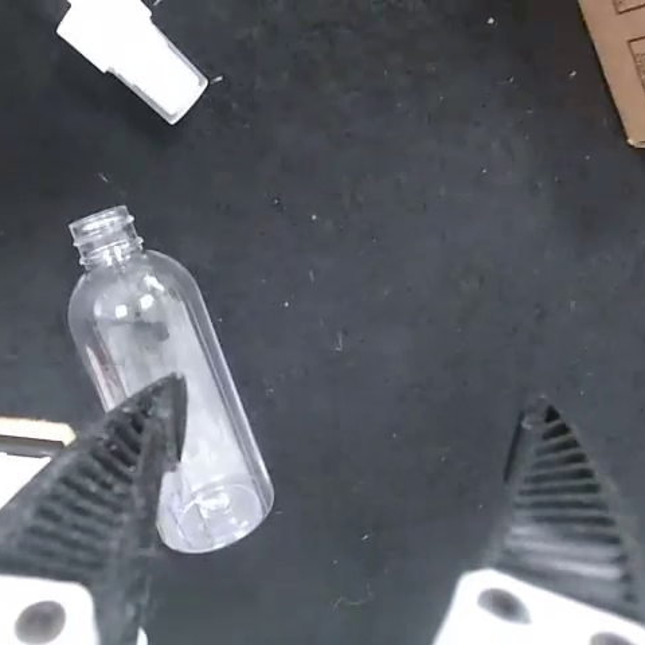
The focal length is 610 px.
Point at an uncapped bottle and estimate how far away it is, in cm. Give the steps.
Position in the image: (145, 316)
Edge pixels: (95, 214), (228, 545)
Apparent span = sqrt((228 - 95)^2 + (545 - 214)^2) = 357 px
Physical span: about 11.4 cm
Depth = focal length * physical span / apparent span = 610 * 11.4 / 357 = 19.5 cm
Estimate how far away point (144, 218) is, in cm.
20.0
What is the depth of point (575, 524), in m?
0.088
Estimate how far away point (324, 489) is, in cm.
23.4
